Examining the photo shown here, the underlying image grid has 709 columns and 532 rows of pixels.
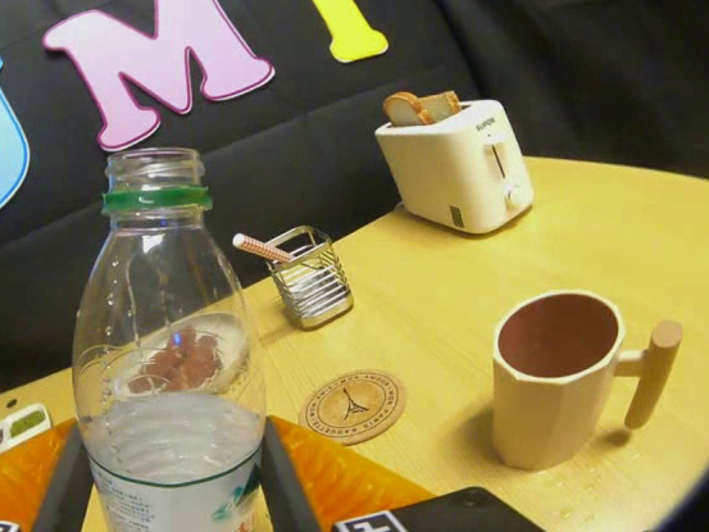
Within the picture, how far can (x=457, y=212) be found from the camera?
57.1 cm

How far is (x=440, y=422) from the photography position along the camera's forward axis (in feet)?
0.981

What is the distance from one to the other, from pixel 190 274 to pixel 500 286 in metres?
0.410

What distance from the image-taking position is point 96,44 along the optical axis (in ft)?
1.649

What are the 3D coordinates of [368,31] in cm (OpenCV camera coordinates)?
(8.2, -55.8, 77.9)

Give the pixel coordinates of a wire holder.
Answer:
(312,276)

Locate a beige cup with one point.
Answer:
[555,378]

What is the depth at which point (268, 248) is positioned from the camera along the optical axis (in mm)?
416

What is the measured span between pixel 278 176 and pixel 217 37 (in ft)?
1.015

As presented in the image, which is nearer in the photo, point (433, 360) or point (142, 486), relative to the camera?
point (142, 486)

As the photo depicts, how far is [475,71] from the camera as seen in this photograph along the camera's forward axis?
3.215 feet

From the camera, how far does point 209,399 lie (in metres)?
0.100

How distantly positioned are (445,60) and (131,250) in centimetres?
103.4

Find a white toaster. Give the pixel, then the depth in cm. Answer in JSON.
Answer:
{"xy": [459, 164], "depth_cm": 50.9}

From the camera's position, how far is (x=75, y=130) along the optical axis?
516 mm

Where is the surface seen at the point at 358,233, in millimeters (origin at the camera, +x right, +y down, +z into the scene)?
(8, -64, 752)

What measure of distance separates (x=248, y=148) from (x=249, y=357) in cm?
63.4

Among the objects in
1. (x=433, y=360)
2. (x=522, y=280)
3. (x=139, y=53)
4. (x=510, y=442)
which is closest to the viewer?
(x=510, y=442)

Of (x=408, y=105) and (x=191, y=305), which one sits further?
(x=408, y=105)

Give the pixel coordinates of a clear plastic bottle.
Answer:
(171, 376)

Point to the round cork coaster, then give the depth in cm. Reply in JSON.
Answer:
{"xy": [353, 407], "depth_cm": 33.5}

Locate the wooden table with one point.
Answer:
(632, 235)

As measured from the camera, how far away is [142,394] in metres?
0.092
